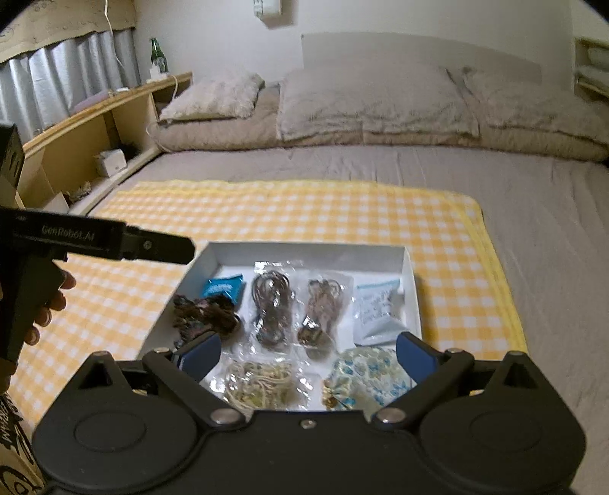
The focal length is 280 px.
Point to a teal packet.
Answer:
(225,287)

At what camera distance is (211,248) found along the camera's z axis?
454mm

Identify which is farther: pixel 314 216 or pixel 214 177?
pixel 214 177

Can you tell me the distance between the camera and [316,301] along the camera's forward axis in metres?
0.381

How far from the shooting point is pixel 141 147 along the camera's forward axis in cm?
101.4

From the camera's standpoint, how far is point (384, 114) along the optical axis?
837 millimetres

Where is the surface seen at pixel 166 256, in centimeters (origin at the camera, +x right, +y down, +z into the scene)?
(-9.5, -0.5, 16.8)

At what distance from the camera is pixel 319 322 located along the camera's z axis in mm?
348

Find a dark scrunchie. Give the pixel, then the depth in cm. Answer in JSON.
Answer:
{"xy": [203, 316], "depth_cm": 32.3}

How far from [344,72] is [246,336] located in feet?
3.395

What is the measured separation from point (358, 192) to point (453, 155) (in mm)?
419

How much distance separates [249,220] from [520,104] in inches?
41.80

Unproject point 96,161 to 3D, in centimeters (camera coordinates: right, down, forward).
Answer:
(-87.4, -41.6, 84.6)

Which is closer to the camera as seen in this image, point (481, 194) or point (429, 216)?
point (429, 216)

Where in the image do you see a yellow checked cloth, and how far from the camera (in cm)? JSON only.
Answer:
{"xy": [304, 213], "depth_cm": 58.3}

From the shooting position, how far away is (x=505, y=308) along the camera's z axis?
13.68 inches

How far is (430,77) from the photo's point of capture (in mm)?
850

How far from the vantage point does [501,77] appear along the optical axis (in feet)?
2.643

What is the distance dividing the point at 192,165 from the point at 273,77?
621 millimetres

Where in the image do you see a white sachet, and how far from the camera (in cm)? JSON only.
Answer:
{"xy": [376, 312], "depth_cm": 35.1}

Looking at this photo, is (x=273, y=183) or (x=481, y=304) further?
(x=273, y=183)

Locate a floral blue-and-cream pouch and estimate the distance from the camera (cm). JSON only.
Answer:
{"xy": [365, 374], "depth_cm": 26.2}

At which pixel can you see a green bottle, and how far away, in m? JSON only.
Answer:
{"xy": [158, 57], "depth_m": 0.965}
